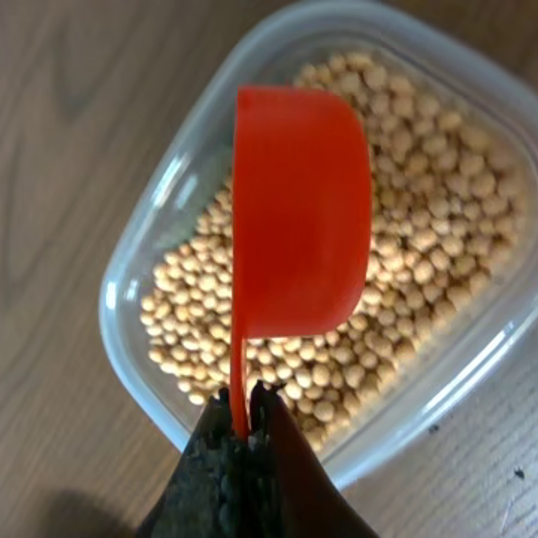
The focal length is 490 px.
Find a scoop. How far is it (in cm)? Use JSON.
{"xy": [302, 162], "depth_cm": 9.8}
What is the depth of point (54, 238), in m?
0.30
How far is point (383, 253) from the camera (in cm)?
16.9
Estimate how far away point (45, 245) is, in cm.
30.8
